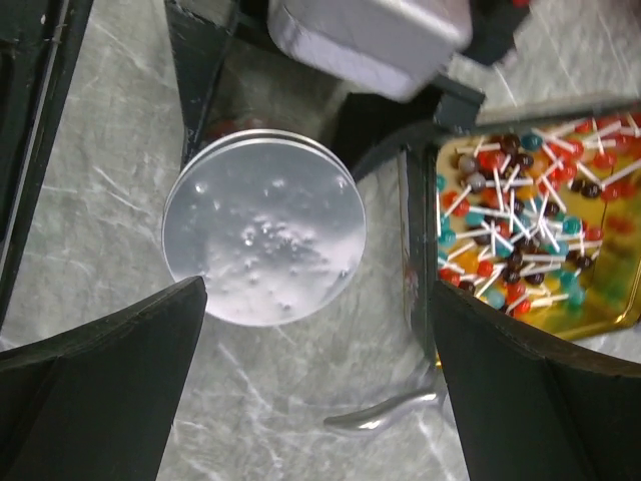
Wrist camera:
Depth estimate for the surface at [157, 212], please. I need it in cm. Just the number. 25.0
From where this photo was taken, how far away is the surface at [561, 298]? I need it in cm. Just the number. 33.0
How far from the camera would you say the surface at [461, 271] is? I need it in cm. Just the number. 29.9
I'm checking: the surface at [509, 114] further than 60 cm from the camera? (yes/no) No
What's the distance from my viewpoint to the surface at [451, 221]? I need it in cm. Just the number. 28.3
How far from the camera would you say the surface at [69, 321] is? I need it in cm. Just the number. 26.8
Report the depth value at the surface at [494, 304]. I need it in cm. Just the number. 31.7
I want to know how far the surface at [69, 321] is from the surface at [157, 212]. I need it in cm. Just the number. 10.2
